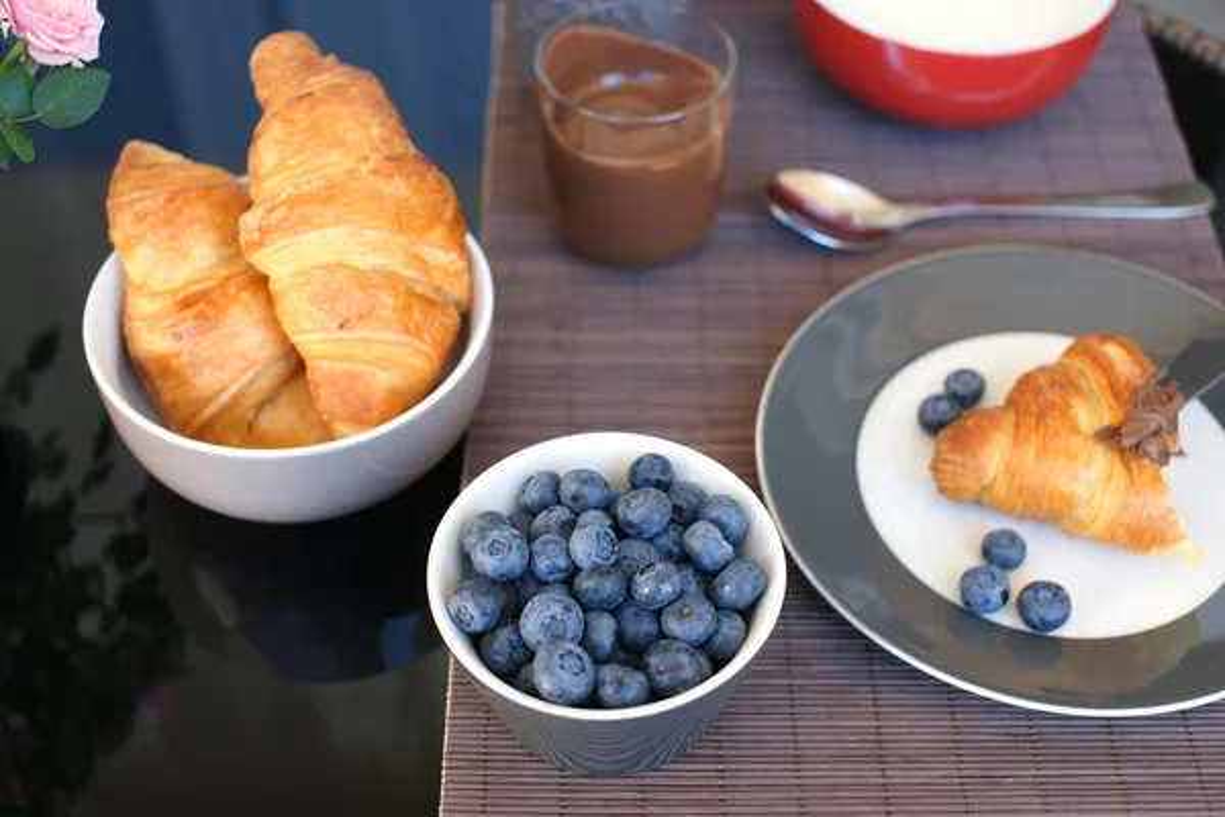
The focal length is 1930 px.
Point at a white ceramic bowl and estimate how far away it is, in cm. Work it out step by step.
Location: (290, 468)
Endpoints: (111, 419), (466, 427)
Size in the image = sqrt((466 - 111)^2 + (427 - 419)^2) = 355 px
Actual size: about 11.5 cm
Distance = focal length * actual size / size in the image = 1930 * 11.5 / 355 = 62.5 cm
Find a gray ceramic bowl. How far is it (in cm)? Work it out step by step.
Location: (603, 728)
Endpoints: (570, 438), (631, 773)
Size in the image = sqrt((631 - 570)^2 + (773 - 438)^2) = 341 px
Actual size: about 10.0 cm
Distance = focal length * actual size / size in the image = 1930 * 10.0 / 341 = 56.6 cm
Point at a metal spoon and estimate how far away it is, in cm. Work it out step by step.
Location: (885, 219)
Endpoints: (770, 211), (1215, 203)
Size in the image = sqrt((1215 - 770)^2 + (211 - 203)^2) = 445 px
Actual size: about 17.4 cm
Distance = focal length * actual size / size in the image = 1930 * 17.4 / 445 = 75.5 cm
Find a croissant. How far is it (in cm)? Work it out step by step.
Location: (352, 233)
Endpoints: (299, 33), (397, 413)
Size in the image = sqrt((397 - 299)^2 + (413 - 33)^2) = 392 px
Actual size: about 12.7 cm
Distance = focal length * actual size / size in the image = 1930 * 12.7 / 392 = 62.5 cm
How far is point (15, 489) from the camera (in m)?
0.68
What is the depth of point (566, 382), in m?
0.70
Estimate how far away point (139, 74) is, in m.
0.87
